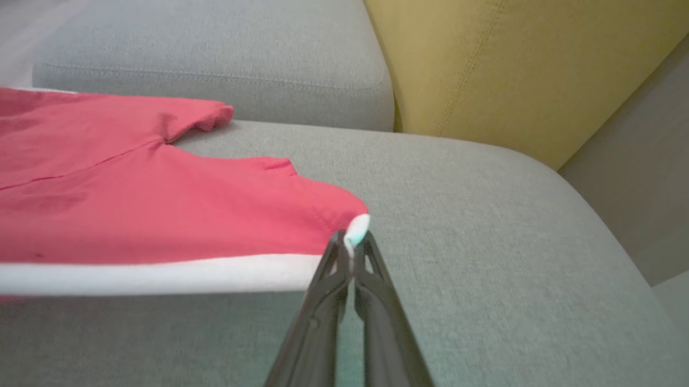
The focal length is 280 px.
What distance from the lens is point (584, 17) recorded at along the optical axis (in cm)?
31.8

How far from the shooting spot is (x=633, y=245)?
40.9 cm

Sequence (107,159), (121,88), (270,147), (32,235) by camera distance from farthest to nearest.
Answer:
(121,88), (270,147), (107,159), (32,235)

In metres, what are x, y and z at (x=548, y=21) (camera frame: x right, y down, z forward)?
(0.231, -0.195, 0.322)

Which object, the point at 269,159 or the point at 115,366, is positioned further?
the point at 269,159

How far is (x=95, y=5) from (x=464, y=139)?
2.086ft

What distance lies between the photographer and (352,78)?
1.482ft

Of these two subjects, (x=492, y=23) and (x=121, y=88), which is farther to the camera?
(x=121, y=88)

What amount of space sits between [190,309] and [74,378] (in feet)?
0.185

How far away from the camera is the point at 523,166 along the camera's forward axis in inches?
12.84

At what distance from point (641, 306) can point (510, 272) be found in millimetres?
126

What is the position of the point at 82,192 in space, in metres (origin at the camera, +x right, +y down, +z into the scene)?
(-0.165, -0.001, 0.175)

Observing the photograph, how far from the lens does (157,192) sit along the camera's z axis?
0.590ft

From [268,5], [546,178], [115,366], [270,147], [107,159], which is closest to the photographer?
[115,366]

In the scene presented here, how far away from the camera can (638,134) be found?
41.0 cm

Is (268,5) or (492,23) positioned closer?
(492,23)

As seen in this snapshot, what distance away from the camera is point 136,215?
0.165 metres

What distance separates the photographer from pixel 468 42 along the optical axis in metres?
0.367

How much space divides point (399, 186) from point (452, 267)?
0.276 feet

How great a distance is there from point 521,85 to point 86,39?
0.603m

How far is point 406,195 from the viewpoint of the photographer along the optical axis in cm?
24.1

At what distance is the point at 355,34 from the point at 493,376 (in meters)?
0.558

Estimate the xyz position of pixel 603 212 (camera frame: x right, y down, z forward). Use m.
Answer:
(0.434, 0.031, 0.453)
